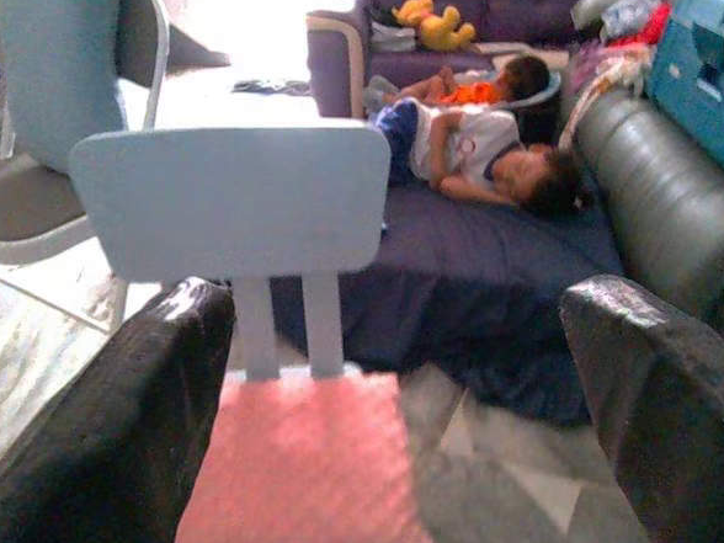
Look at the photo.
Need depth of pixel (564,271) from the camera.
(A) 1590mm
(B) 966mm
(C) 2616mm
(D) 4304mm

B

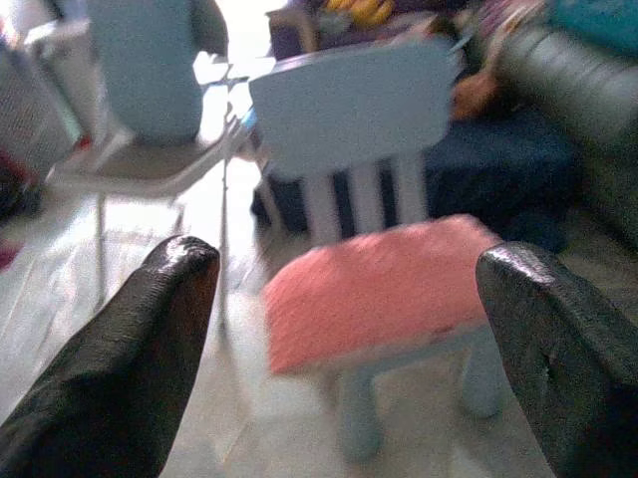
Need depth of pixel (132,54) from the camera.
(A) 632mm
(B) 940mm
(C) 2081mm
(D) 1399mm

B

